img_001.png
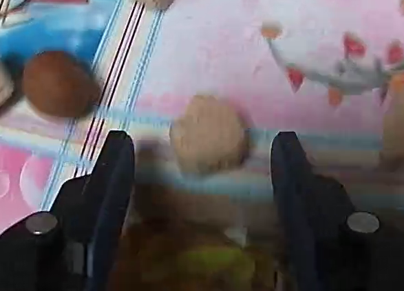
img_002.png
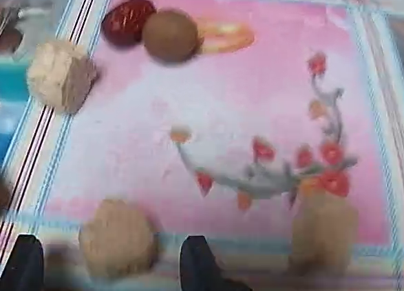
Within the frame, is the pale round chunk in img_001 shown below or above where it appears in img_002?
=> above
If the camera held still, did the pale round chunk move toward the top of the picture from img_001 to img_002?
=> no
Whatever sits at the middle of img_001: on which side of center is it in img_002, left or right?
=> left
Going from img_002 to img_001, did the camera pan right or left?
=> left
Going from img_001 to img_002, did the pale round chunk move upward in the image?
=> no
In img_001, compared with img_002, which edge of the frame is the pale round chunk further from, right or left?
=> left
